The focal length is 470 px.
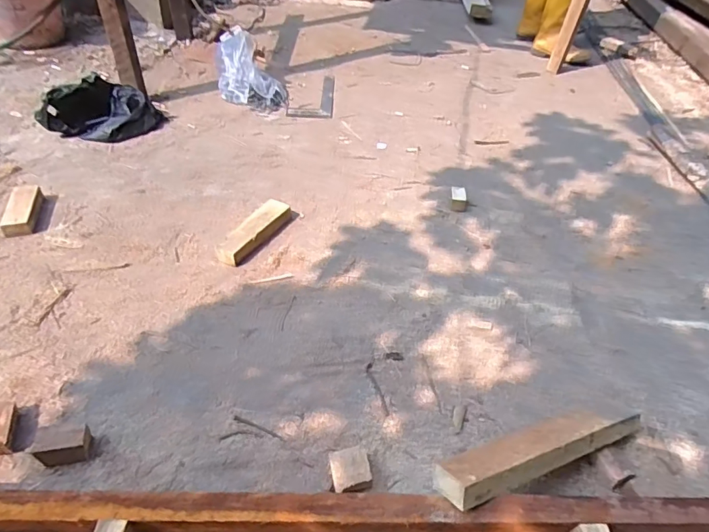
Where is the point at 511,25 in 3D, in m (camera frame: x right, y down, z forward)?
(0.753, -1.156, 2.273)

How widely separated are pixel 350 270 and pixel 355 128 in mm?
636

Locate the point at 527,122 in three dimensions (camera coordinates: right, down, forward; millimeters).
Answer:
(588, -488, 1609)

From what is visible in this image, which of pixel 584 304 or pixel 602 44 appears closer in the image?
pixel 584 304

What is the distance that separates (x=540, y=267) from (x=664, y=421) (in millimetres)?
403

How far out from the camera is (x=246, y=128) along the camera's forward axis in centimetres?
147.7

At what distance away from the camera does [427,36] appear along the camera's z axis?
6.949 ft

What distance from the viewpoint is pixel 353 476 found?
28.10 inches

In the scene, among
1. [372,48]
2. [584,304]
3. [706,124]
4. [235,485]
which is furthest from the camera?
[372,48]

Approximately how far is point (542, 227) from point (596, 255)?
5.73 inches

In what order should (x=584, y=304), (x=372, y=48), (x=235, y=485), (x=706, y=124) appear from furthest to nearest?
(x=372, y=48) > (x=706, y=124) > (x=584, y=304) > (x=235, y=485)

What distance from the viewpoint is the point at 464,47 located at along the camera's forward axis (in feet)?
6.78

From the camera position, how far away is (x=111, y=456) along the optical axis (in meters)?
0.74

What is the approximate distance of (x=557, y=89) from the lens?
1808mm

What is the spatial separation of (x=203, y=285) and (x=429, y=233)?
1.816 feet

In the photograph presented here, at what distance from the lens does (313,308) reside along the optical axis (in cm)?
97.2

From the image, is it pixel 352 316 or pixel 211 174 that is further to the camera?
pixel 211 174

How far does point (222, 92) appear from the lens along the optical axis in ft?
5.22

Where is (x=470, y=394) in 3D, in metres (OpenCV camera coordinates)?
(0.214, 0.239, 0.876)

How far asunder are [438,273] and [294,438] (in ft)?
1.64

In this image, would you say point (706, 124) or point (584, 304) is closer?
point (584, 304)

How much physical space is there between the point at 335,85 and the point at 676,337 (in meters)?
1.32

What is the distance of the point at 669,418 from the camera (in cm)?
86.7
